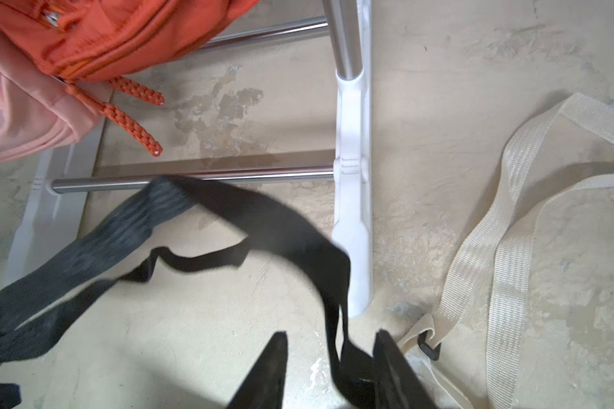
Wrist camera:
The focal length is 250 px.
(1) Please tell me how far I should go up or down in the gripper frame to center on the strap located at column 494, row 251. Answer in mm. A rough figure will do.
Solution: 41 millimetres down
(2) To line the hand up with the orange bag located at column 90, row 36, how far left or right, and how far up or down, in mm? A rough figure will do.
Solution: 156 millimetres to the left, then 110 millimetres up
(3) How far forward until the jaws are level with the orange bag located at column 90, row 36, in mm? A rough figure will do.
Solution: Roughly 123 millimetres
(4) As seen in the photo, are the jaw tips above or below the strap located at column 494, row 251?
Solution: Below
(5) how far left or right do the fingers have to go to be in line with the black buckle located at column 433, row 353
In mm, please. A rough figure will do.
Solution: 80 millimetres to the right
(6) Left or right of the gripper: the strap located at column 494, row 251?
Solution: Right
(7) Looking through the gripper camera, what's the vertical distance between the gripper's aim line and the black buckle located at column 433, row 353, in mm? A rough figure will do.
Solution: 94 millimetres down
